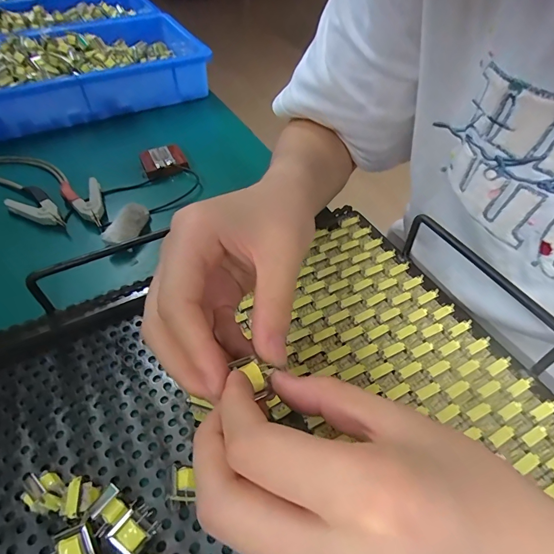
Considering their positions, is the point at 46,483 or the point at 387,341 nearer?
the point at 46,483

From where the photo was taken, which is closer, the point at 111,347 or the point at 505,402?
the point at 505,402

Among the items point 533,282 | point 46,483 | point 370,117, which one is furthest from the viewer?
point 370,117

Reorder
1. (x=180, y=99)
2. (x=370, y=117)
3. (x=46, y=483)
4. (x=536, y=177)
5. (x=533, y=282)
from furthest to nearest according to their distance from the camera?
(x=180, y=99)
(x=370, y=117)
(x=533, y=282)
(x=536, y=177)
(x=46, y=483)

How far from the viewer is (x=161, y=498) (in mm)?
209

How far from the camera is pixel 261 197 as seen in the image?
19.9 centimetres

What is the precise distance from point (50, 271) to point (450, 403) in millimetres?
278

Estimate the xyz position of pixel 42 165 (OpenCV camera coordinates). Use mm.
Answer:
(-289, -137, 459)

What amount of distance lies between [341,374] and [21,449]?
20.6 centimetres

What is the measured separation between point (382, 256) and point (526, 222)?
104 mm

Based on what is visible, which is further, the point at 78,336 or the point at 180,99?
the point at 180,99

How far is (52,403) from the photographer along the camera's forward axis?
248 mm

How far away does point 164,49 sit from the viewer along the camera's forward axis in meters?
0.661

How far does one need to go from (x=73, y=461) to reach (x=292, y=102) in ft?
1.084

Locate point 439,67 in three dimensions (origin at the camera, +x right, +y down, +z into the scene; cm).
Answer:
(10.5, -13.5, 24.5)

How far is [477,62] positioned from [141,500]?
12.62 inches

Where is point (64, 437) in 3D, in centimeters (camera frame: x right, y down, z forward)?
(-13.5, 10.2, 23.2)

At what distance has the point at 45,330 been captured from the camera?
274mm

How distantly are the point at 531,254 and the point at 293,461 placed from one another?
8.92 inches

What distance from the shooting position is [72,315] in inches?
11.12

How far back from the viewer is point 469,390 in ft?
0.775

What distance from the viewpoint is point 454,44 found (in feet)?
0.750

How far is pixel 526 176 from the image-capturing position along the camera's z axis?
0.228 metres
